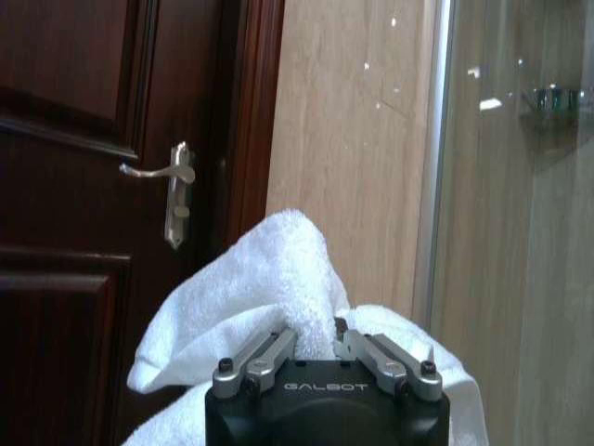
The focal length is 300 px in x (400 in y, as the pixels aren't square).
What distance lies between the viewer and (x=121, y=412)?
1.739 ft

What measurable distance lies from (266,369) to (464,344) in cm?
75.9

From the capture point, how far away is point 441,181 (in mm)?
824

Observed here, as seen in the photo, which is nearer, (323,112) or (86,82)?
(86,82)

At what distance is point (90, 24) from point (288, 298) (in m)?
0.531

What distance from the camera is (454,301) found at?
2.524 feet

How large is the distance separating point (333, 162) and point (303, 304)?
49.3 centimetres

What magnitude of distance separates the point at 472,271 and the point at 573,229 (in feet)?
0.665

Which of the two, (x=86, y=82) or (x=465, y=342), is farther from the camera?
(x=465, y=342)

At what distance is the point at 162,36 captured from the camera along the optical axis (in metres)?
0.545

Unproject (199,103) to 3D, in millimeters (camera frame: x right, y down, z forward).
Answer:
(-199, -177, 583)

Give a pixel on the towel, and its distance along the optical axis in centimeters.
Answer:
(268, 279), 19.8 centimeters

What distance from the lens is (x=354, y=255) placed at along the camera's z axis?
2.275 ft

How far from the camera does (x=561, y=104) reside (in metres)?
0.637

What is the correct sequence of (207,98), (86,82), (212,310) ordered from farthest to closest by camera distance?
(207,98) > (86,82) > (212,310)

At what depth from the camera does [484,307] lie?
70.7cm

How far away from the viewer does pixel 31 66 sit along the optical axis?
451 millimetres

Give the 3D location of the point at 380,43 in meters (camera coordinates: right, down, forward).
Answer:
(0.194, -0.331, 0.729)
